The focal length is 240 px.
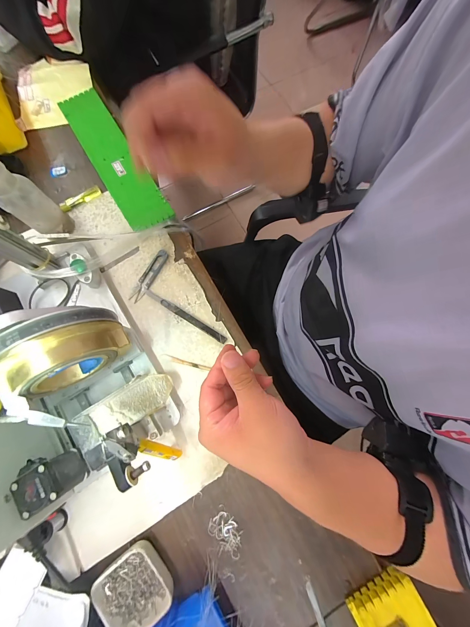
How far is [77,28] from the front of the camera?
0.454 meters

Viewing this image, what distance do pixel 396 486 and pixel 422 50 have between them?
0.396 meters

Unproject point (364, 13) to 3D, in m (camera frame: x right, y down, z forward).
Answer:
(0.730, -1.695, 1.366)

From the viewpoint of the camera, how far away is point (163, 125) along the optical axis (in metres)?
0.179

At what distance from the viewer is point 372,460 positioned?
0.861ft

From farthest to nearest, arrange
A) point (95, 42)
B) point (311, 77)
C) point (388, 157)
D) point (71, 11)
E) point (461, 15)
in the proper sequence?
point (311, 77) > point (95, 42) > point (71, 11) > point (388, 157) > point (461, 15)

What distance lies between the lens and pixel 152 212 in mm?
429

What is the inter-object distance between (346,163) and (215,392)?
1.097 ft

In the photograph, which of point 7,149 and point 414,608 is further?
point 7,149

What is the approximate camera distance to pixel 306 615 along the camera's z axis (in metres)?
0.323

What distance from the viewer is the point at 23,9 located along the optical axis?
0.447 meters

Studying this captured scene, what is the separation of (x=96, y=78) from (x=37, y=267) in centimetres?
48.3

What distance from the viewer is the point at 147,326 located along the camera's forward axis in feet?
1.325

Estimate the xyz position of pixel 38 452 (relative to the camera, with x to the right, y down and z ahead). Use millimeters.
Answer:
(-258, 182, 317)

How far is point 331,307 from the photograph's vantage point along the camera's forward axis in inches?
12.94

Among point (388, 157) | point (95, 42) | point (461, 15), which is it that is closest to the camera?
point (461, 15)

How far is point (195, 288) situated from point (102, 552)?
398 millimetres

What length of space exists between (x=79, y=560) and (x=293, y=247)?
2.065 ft

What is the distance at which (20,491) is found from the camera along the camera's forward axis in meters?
0.255

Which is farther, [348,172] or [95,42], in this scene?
[95,42]

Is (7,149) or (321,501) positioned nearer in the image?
(321,501)

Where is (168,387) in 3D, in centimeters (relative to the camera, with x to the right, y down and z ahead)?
(-9.8, 11.0, 35.7)

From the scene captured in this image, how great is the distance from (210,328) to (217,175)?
235 mm
